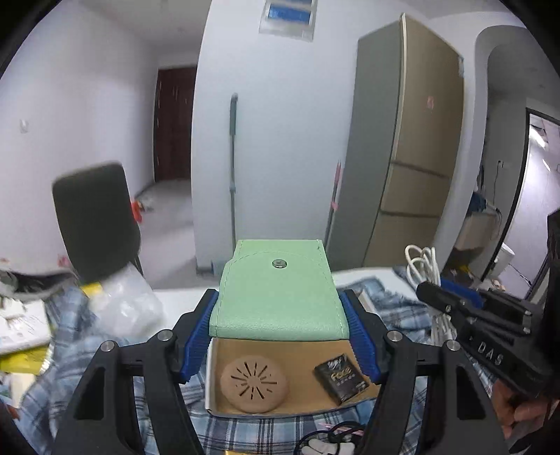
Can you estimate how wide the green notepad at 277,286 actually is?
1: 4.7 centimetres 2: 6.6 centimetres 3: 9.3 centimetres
2
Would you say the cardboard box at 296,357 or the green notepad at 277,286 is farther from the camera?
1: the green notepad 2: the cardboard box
2
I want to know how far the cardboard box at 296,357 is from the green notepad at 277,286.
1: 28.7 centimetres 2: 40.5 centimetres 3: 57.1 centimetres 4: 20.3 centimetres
4
